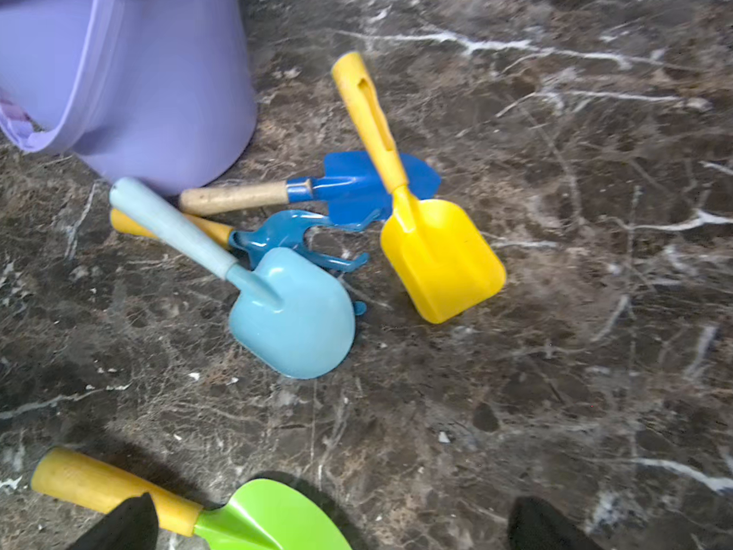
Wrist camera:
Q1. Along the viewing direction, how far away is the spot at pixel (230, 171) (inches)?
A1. 12.6 inches

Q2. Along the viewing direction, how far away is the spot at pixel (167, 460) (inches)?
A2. 9.1 inches

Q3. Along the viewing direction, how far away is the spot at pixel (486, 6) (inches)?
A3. 15.5 inches

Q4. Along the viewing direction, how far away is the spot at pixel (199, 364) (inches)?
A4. 10.1 inches

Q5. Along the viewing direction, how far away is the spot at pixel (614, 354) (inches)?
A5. 10.4 inches

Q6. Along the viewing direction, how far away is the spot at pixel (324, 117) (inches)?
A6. 13.5 inches

